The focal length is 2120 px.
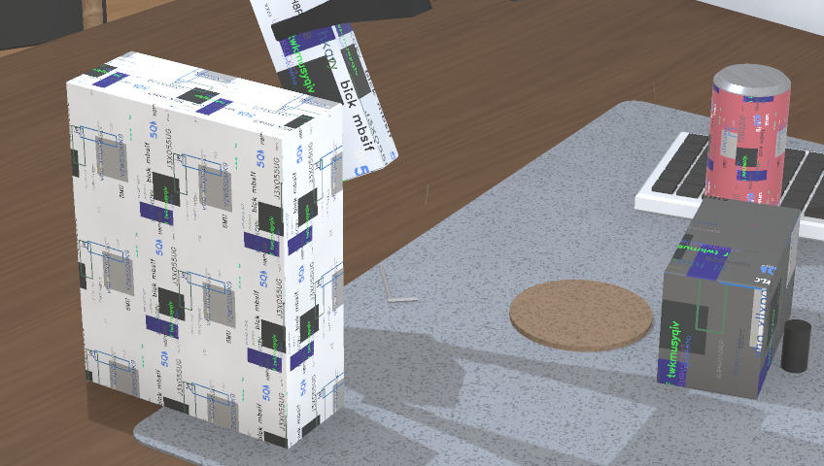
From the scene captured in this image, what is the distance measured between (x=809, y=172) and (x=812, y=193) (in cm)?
3.2

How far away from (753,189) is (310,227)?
1.246 feet

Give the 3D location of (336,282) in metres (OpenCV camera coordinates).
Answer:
(-0.045, 0.029, 1.266)

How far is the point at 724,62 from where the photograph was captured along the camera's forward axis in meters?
1.852

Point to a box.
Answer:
(728,296)

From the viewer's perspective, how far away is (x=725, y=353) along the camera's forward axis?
4.316 feet

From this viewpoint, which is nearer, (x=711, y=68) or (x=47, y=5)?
(x=711, y=68)

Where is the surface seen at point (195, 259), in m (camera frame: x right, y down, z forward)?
(-0.127, 0.016, 1.246)

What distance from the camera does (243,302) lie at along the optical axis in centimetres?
123.8

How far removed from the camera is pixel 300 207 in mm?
1210

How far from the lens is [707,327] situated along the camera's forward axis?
1312 millimetres

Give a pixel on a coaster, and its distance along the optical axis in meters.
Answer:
[580,316], 1.412 meters

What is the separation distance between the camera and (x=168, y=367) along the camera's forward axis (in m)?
1.293

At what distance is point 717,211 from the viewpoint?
1.386 metres

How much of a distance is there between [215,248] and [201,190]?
36 millimetres

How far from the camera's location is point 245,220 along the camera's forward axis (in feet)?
3.981

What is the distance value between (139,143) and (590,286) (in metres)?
0.365

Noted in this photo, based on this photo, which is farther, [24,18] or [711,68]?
[24,18]
